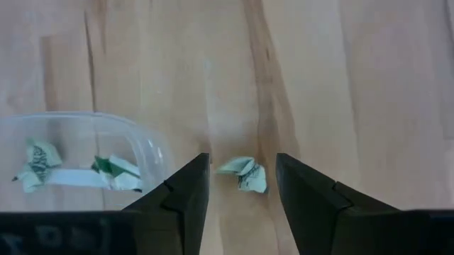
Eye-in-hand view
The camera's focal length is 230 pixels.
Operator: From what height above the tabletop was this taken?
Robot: Around 14.8 cm.
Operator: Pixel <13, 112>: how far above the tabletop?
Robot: Around 0.0 cm.
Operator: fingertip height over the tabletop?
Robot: Around 3.9 cm.
